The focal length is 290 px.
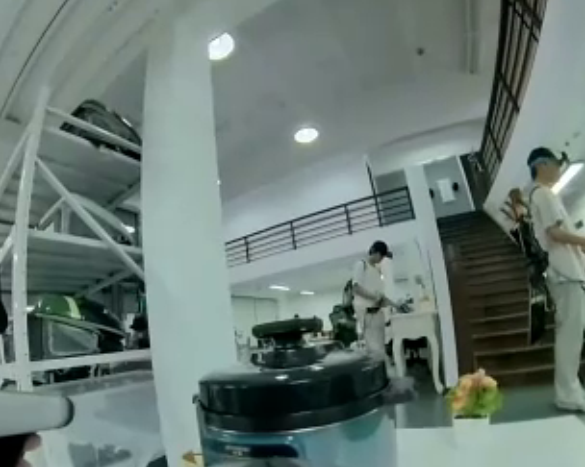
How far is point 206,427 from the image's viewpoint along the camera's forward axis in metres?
0.253

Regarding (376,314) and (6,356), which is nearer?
(6,356)

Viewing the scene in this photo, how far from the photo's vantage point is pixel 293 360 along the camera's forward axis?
300 mm

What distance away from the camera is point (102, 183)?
1316 millimetres

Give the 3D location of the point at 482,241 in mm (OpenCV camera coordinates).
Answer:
(3259, -4, 4652)

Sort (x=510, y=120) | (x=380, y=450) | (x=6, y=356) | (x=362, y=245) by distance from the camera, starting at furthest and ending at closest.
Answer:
1. (x=362, y=245)
2. (x=510, y=120)
3. (x=6, y=356)
4. (x=380, y=450)

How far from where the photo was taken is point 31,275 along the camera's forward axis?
3.478 ft

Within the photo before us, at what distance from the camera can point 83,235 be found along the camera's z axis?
0.993m

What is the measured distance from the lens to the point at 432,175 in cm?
773.1

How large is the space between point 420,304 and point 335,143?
5694 millimetres

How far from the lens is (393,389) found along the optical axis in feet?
0.928

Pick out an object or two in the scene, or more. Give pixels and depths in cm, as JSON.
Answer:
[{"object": "cooker", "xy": [299, 408], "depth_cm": 23.3}]

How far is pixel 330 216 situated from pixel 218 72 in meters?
4.061

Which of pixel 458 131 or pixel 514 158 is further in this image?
pixel 458 131

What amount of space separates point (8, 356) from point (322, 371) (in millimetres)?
1834

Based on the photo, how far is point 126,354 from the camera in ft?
2.981

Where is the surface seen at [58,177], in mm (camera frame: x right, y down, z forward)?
(-1078, -323, 1158)

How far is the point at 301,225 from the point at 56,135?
6.678 metres
